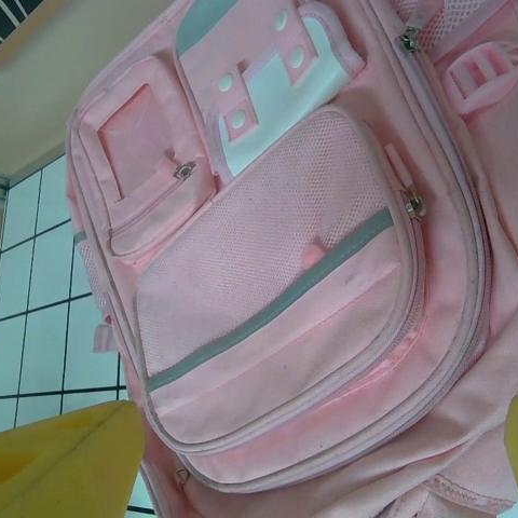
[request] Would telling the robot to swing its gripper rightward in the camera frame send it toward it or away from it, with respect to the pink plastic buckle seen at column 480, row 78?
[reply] toward it
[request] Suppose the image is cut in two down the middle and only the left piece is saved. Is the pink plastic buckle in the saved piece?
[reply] no
